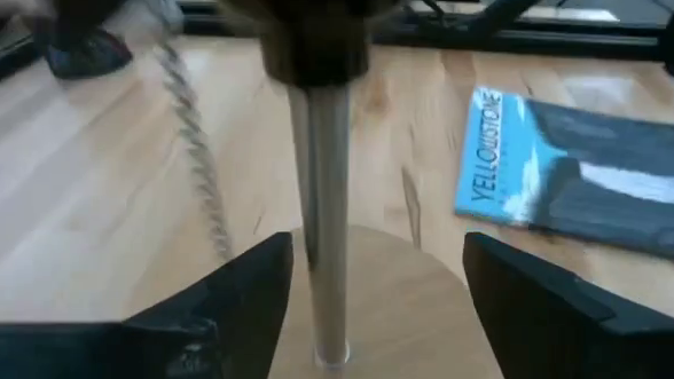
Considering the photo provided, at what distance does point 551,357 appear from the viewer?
0.067m

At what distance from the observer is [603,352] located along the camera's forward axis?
2.18 inches

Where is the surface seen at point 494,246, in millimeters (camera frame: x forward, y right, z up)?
(92, 40, -14)

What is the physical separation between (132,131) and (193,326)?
372 mm

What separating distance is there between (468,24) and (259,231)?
0.375 meters

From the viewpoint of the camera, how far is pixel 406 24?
1.570 feet

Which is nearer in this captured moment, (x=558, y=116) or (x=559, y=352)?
(x=559, y=352)

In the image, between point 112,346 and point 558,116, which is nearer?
point 112,346

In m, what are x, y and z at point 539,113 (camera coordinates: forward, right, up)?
(0.359, 0.201, 0.075)

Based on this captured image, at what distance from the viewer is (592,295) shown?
66mm

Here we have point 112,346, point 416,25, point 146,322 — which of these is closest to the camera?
point 112,346

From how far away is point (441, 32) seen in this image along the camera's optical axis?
469mm

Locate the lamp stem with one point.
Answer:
(321,207)

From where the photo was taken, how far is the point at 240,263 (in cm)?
8.1

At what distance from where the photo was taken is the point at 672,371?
1.77 inches

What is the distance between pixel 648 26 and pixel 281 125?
0.433 metres

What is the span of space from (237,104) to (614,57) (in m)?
0.445

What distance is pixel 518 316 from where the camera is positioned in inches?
3.05
